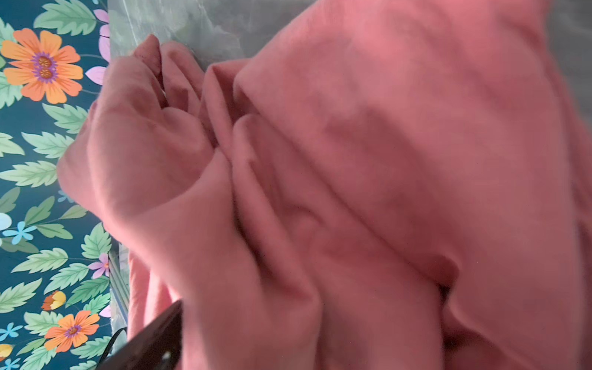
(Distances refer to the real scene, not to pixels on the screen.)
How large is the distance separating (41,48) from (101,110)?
1.533 feet

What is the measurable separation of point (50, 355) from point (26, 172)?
15.72 inches

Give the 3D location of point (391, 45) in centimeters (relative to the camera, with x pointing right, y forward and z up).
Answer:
(3.2, 7.9, 4.4)

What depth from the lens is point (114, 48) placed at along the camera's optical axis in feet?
1.255

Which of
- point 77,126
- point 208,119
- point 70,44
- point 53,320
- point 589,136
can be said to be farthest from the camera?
point 53,320

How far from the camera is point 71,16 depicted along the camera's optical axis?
0.425 meters

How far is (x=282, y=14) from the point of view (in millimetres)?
146

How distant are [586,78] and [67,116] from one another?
0.644 m

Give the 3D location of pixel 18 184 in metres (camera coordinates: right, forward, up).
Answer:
(-0.477, 0.466, 0.002)

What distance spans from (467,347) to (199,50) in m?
0.249

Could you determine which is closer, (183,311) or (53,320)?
(183,311)

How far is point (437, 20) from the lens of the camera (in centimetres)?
7.2

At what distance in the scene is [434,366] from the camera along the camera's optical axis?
8.1cm

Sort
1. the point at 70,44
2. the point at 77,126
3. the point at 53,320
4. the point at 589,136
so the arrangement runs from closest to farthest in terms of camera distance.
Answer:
the point at 589,136 → the point at 70,44 → the point at 77,126 → the point at 53,320

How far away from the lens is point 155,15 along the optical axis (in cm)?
26.9

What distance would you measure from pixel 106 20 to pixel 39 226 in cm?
37.8

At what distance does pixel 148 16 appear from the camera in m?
0.281

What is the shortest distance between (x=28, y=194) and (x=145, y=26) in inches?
15.76

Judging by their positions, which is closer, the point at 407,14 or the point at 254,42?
the point at 407,14

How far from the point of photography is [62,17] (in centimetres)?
42.0

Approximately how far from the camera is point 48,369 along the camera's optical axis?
61.4 cm

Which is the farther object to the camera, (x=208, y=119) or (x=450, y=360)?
(x=208, y=119)

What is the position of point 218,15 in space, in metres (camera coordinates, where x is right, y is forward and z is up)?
(-0.060, 0.190, 0.123)
